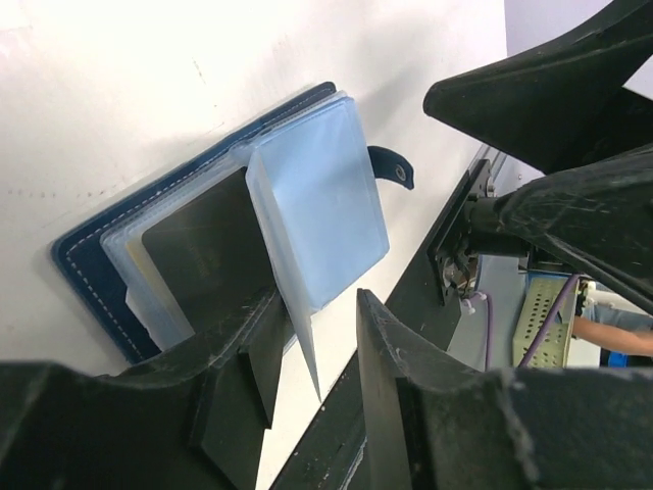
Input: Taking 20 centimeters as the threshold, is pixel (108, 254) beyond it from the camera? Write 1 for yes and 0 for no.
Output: 0
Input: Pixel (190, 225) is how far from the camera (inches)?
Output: 5.8 inches.
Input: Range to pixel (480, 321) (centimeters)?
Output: 52.1 centimeters.
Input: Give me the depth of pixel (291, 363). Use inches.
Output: 8.4 inches.
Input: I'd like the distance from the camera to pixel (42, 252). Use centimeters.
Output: 11.5 centimeters.
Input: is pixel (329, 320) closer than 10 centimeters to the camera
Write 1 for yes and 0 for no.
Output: 0
